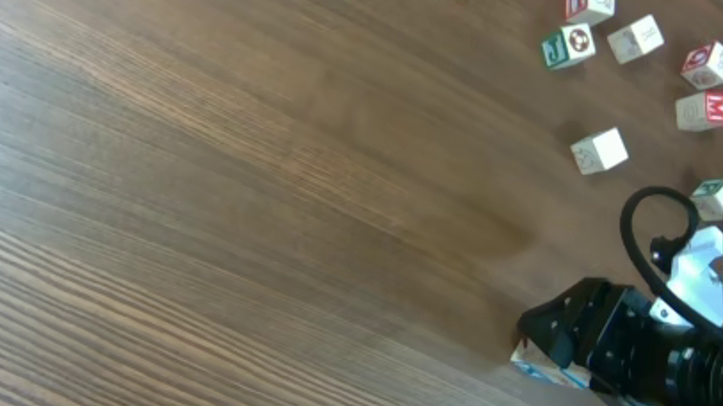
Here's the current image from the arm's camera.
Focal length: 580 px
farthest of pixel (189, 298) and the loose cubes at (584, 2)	loose cubes at (584, 2)
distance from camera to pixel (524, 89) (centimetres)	55.4
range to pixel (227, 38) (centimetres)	44.9
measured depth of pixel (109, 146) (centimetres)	40.3
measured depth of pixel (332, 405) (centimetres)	44.1
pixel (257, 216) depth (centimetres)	43.9
